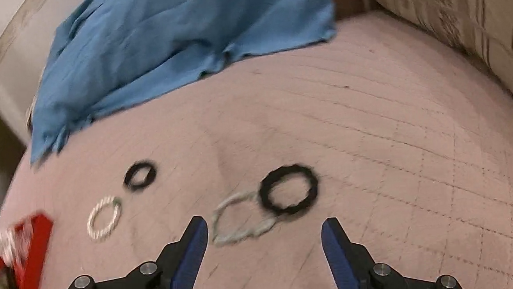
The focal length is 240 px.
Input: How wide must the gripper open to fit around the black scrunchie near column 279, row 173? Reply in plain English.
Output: The breadth of the black scrunchie near column 279, row 173 is about 56 millimeters.
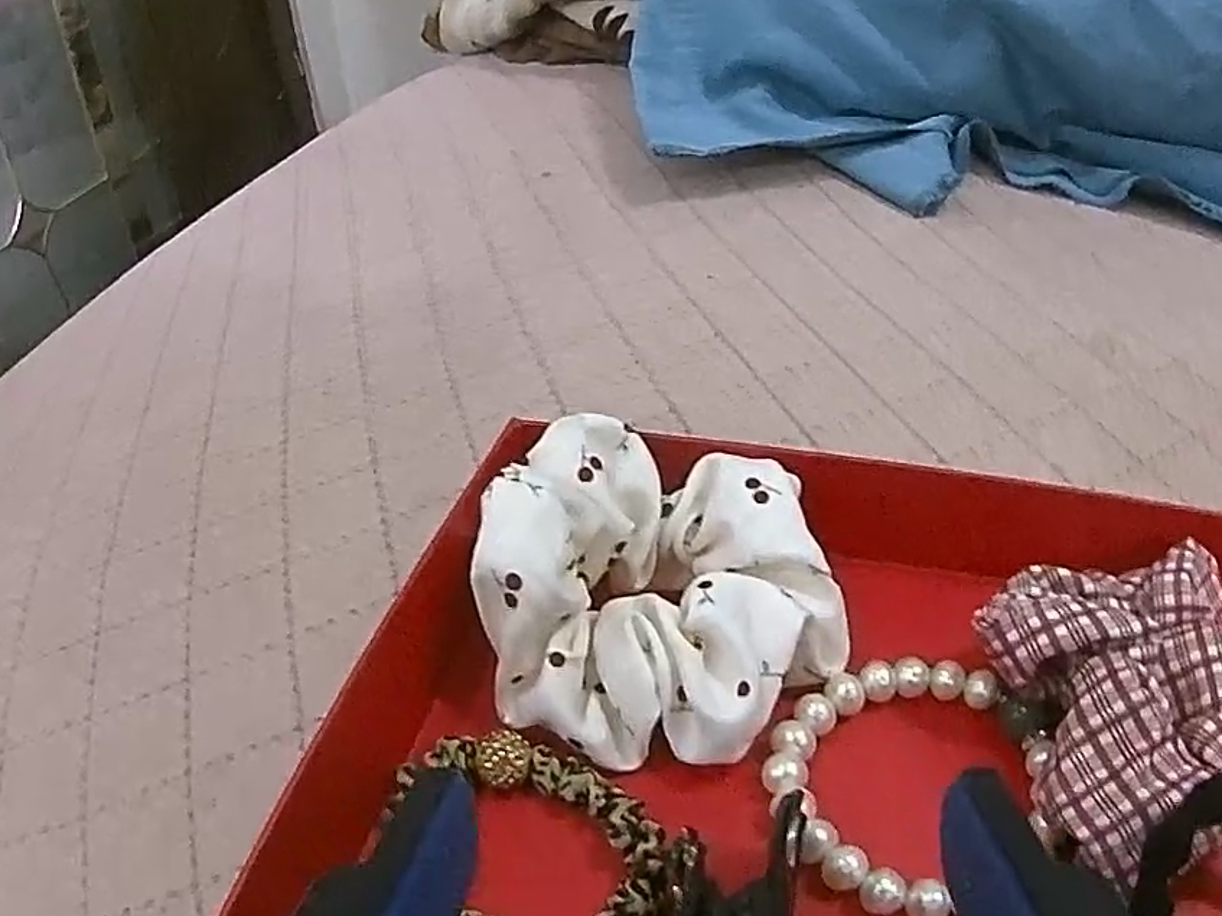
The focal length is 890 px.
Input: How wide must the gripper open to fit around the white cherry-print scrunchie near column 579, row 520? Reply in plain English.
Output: The breadth of the white cherry-print scrunchie near column 579, row 520 is about 81 millimeters.
